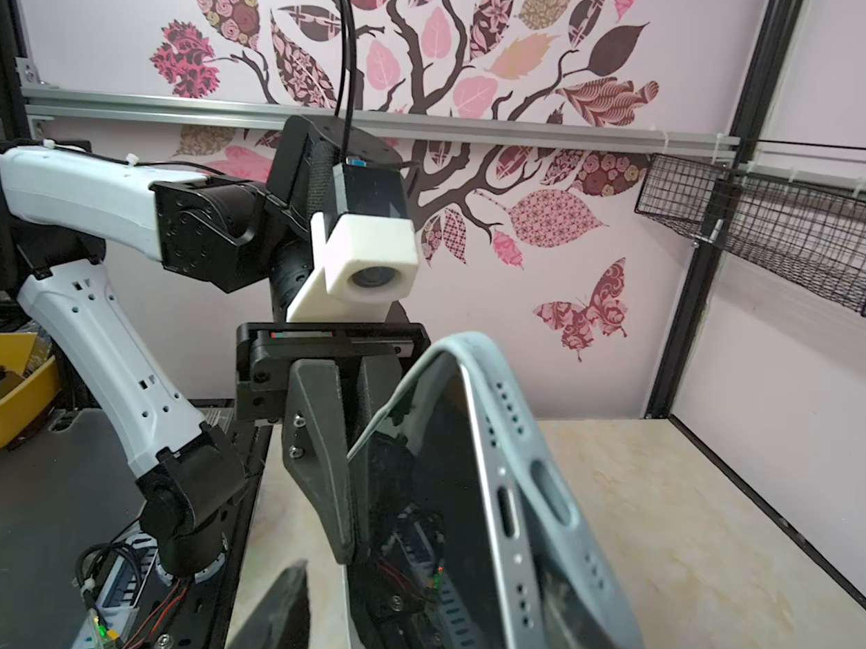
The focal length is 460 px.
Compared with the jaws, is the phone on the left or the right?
Compared with the jaws, the phone is off to the right.
